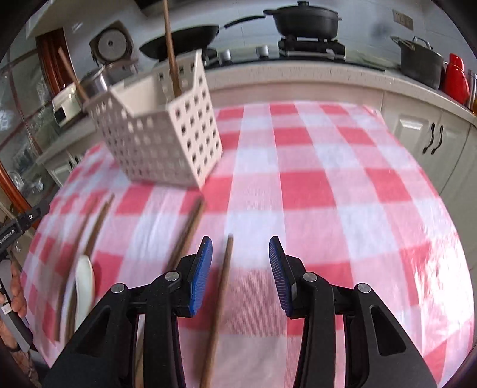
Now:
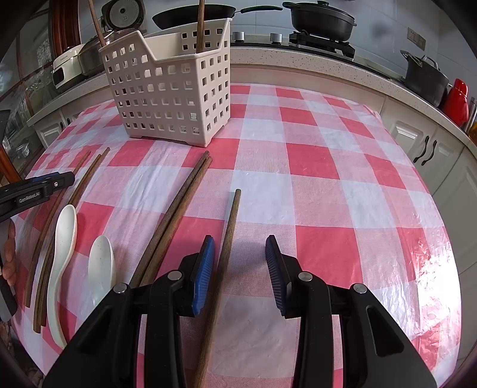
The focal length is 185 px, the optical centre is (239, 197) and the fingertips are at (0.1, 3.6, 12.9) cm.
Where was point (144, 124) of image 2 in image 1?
[141, 170]
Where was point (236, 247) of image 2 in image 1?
[231, 291]
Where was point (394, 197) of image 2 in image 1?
[397, 213]
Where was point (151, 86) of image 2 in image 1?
[137, 139]
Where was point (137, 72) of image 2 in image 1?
[122, 126]
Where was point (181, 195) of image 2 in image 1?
[179, 245]
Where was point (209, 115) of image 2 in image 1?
[197, 159]
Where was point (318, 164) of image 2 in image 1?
[313, 192]
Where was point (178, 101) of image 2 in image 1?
[164, 152]
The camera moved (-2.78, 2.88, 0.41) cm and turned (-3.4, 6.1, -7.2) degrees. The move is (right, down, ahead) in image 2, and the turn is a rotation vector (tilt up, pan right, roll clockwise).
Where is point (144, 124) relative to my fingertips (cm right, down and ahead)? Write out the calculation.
In image 1: (141, 170)
Lens distortion: too large to triangulate
Estimated depth ≈ 20.4 cm
Right of the camera ≈ -12.4 cm
Down from the camera ≈ -9.5 cm
Offset = (right, down, depth) - fingertips = (-12.4, -9.5, 20.4) - (0.1, 3.6, 12.9) = (-12.5, -13.1, 7.5) cm
Would the fingertips close on that exact spot? no
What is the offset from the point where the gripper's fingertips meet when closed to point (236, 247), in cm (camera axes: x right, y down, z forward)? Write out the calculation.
In image 1: (231, 291)
Lens distortion: too large to triangulate
Estimated depth ≈ 13.0 cm
Right of the camera = (x - centre x) · depth / focal length = (236 - 239) · 13.0 / 185 = -0.2 cm
Down from the camera = (y - centre y) · depth / focal length = (247 - 197) · 13.0 / 185 = 3.5 cm
Offset = (right, down, depth) - fingertips = (-0.2, 3.5, 13.0) - (0.1, 3.6, 12.9) = (-0.3, -0.1, 0.1) cm
Would the fingertips close on that exact spot? yes
